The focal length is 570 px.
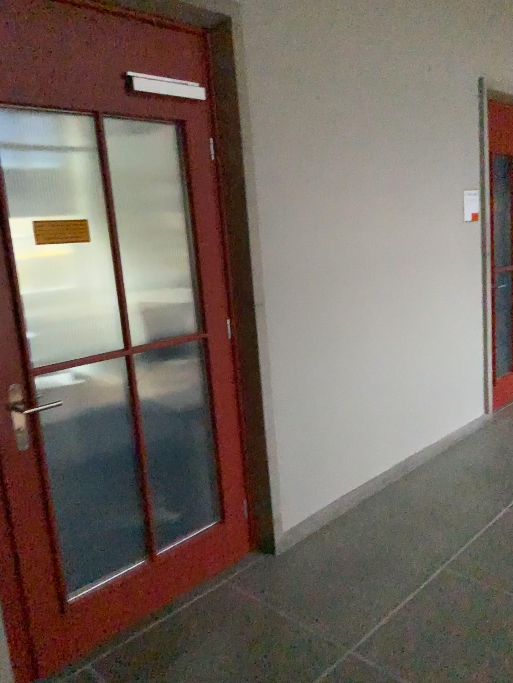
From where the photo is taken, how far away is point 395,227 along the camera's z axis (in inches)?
131

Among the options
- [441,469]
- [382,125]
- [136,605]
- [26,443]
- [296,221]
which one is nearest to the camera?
[26,443]

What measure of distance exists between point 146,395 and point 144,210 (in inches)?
36.1

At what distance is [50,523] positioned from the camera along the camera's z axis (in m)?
2.01

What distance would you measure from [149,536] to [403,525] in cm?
130

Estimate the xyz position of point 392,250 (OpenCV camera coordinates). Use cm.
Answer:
(81, -49, 334)

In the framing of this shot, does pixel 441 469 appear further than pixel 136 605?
Yes

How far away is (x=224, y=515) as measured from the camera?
8.55 feet

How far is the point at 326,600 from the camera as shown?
7.60ft

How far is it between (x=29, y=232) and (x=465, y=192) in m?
3.11

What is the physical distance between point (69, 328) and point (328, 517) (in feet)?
5.63

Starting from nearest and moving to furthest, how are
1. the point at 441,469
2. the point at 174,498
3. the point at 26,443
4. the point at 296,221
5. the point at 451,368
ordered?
1. the point at 26,443
2. the point at 296,221
3. the point at 174,498
4. the point at 441,469
5. the point at 451,368

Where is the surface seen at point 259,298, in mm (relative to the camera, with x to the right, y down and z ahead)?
(17, -159, 2553)

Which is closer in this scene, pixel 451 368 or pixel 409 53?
pixel 409 53

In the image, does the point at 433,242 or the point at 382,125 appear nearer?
the point at 382,125

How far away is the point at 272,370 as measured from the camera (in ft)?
8.78

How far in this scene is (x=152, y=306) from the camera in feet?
7.64

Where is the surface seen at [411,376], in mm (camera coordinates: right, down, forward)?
(987, 267, 3584)

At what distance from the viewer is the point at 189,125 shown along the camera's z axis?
2.36 meters

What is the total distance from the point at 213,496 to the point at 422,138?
245cm

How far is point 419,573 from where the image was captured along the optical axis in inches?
96.3

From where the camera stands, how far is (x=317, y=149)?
2.81 metres

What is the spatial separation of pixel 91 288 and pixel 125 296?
14 centimetres
